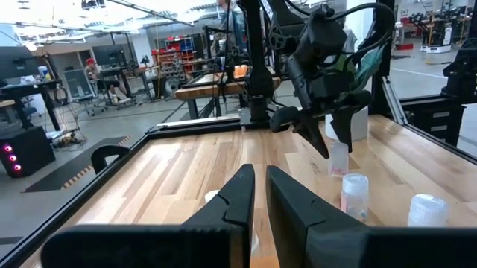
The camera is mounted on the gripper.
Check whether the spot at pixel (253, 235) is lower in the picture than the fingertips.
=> Yes.
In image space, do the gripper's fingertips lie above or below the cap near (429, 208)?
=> In the photo, the gripper's fingertips are above the cap near (429, 208).
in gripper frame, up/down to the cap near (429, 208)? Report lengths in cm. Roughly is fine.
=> 11 centimetres down relative to the gripper axis.
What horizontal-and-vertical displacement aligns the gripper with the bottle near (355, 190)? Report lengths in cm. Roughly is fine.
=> Needs 14 centimetres right and 12 centimetres down to point at the bottle near (355, 190).
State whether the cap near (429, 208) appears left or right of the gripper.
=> That's right.
